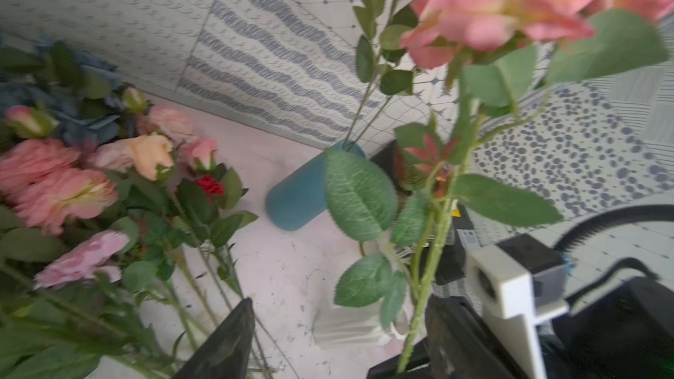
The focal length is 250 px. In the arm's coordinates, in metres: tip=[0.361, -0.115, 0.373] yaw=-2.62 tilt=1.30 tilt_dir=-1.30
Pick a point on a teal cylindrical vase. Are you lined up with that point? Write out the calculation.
Teal cylindrical vase: at (298, 197)
Spot straight below the gripper: (143, 376)
Offset right in the picture ≈ 0.113 m
Offset up in the picture ≈ 0.237 m
Picture right, in the arm's axes = (cos(yaw), sin(yaw)) = (cos(-2.62), sin(-2.62)) = (-0.867, -0.498)
Picture up, in the arm's axes = (-sin(yaw), cos(yaw)) = (0.498, -0.867)
Move = offset right × picture right + offset up × picture up = 0.113 × (-0.867, -0.498) + 0.237 × (0.498, -0.867) = (0.020, -0.262) m
New position = tip + move = (0.361, -0.115) + (0.020, -0.262) = (0.381, -0.377) m
Length of the move = √(0.020² + (-0.262)²) = 0.263 m
Lined up (within 0.02 m)? 0.263 ≥ 0.02, so no
